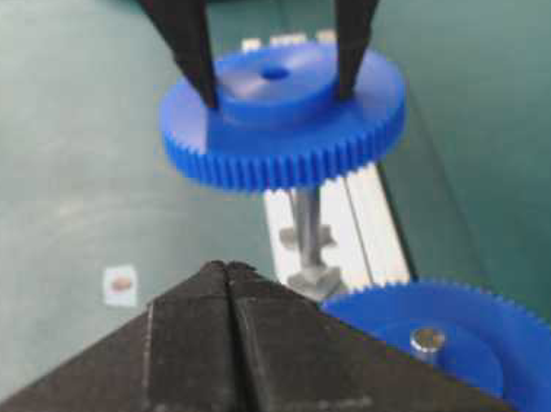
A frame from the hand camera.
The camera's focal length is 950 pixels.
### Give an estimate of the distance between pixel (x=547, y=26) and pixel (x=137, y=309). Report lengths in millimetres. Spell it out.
Four hundred six millimetres.

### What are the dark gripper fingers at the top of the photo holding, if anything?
A blue gear

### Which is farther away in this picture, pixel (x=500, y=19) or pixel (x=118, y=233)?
Pixel (x=500, y=19).

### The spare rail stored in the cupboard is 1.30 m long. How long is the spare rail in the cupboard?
1.30 m

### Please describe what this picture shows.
Black gripper fingers hold a blue toothed gear above a grey post on a light-coloured rail, with another blue gear at the lower right and a green surface behind.

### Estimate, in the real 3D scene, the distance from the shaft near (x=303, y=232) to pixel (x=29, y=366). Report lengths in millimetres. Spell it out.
One hundred sixty-five millimetres.

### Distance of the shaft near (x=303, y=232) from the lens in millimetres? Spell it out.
Four hundred seventy-three millimetres.

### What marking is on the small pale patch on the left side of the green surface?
It has a brownish spot in the middle.

